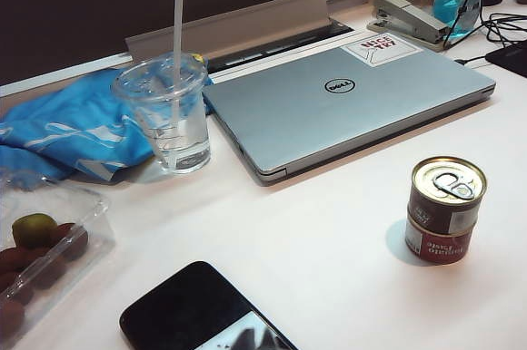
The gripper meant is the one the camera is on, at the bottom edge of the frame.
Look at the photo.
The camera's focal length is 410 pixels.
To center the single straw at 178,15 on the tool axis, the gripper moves 117 mm left and 22 mm up.
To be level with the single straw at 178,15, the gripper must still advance 389 mm.
